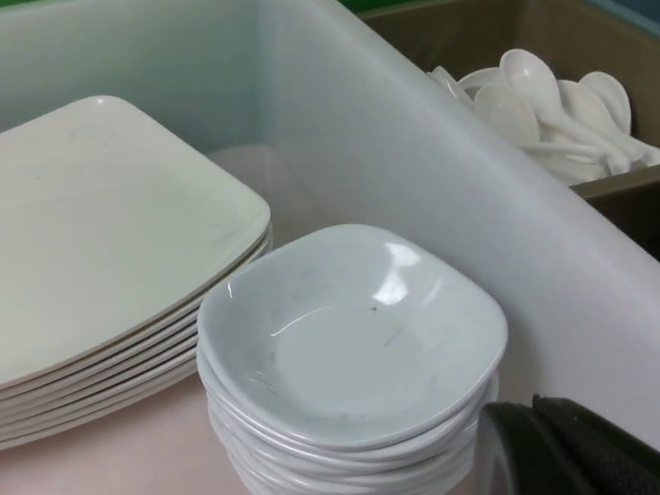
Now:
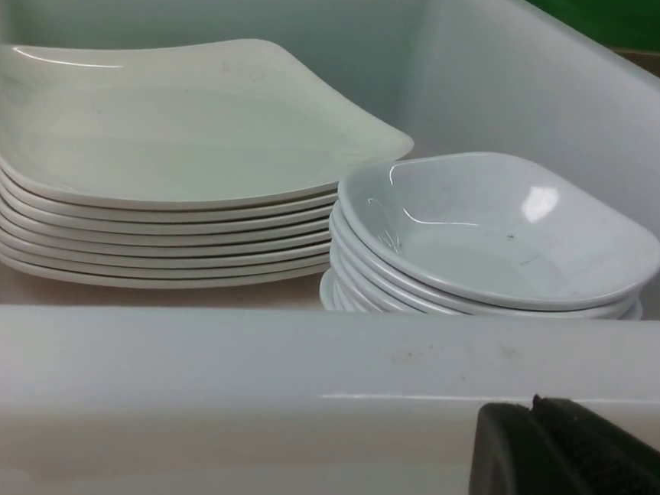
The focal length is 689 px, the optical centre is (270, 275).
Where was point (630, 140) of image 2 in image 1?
[463, 194]
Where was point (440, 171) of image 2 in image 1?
[295, 257]
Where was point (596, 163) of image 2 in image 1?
[440, 209]
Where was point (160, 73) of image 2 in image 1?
[6, 164]
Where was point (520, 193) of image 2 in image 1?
[377, 260]
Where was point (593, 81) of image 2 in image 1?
[421, 127]
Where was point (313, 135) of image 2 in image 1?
[175, 202]
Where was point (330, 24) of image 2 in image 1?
[166, 56]
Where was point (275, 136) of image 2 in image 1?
[139, 211]
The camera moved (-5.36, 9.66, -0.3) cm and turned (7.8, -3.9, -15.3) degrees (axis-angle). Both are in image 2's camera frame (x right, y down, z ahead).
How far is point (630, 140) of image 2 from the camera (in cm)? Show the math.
Match in image 1: (463, 194)
Lens distortion: small
Without the rotation = (463, 194) rotated by (-7.8, 3.9, 15.3) degrees = (516, 347)
Shift in y = 347 - 140 = 207 px
Pixels from centre = 347 - 275 = 72 px
Depth = (focal length * move down - pixels from centre * move ahead) / shift = (689 * 9.66 - 72 * (-0.3)) / 207 = (6655.74 - (-21.6)) / 207 = 6677.34 / 207 = 32.3 cm
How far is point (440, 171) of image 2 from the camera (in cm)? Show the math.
Match in image 1: (295, 257)
Lens distortion: small
Without the rotation = (295, 257) rotated by (-7.8, 3.9, 15.3) degrees = (333, 364)
Shift in y = 364 - 171 = 193 px
Pixels from centre = 364 - 275 = 89 px
Depth = (focal length * move down - pixels from centre * move ahead) / shift = (689 * 9.66 - 89 * (-0.3)) / 193 = (6655.74 - (-26.7)) / 193 = 6682.44 / 193 = 34.6 cm
